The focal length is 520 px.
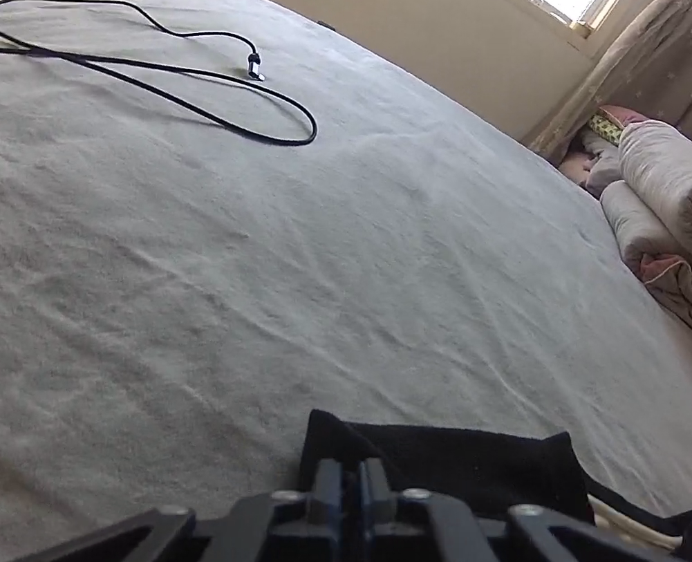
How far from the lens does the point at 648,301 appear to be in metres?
0.698

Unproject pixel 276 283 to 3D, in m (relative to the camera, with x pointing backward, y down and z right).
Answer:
(-0.259, 0.001, -0.035)

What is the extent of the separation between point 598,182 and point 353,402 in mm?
1461

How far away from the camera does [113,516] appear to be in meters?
0.127

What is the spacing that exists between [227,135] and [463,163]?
390 mm

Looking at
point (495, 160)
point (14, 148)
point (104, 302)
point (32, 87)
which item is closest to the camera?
point (104, 302)

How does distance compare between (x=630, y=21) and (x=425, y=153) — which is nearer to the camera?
(x=425, y=153)

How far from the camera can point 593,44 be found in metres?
1.868

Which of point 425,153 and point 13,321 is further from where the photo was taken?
point 425,153

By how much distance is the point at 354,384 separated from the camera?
0.745ft

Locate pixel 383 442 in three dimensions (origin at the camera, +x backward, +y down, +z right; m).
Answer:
(-0.199, 0.064, 0.015)

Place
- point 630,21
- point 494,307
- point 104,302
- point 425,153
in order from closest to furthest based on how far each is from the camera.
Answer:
point 104,302, point 494,307, point 425,153, point 630,21

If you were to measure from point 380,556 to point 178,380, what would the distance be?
0.112 m

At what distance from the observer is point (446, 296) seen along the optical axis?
344mm

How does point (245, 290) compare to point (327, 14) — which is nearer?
point (245, 290)

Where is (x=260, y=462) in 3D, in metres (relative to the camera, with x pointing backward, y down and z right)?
(-0.170, 0.062, -0.030)

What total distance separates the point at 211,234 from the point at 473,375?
0.534 feet

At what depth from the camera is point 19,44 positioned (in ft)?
1.068

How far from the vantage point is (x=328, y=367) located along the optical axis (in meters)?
0.227

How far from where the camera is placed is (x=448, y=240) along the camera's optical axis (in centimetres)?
42.1

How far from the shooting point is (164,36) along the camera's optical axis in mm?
509

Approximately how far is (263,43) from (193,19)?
0.364 feet

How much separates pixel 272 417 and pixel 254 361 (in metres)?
0.028
